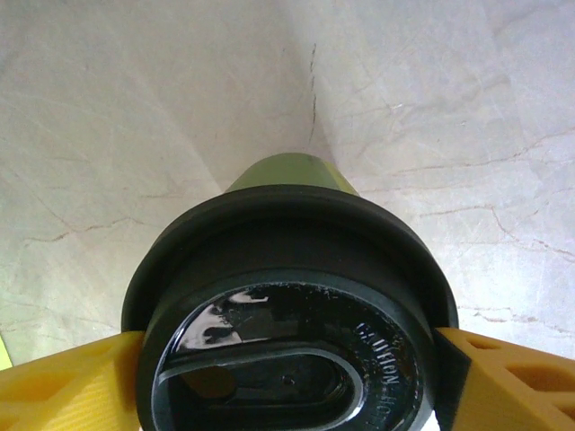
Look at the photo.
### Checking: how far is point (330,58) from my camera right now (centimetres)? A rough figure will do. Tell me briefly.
Point (330,58) is at a depth of 17 centimetres.

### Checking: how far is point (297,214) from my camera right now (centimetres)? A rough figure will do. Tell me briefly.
Point (297,214) is at a depth of 8 centimetres.

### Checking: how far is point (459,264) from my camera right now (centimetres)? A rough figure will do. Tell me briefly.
Point (459,264) is at a depth of 20 centimetres.

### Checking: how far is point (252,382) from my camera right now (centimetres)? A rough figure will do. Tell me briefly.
Point (252,382) is at a depth of 9 centimetres.

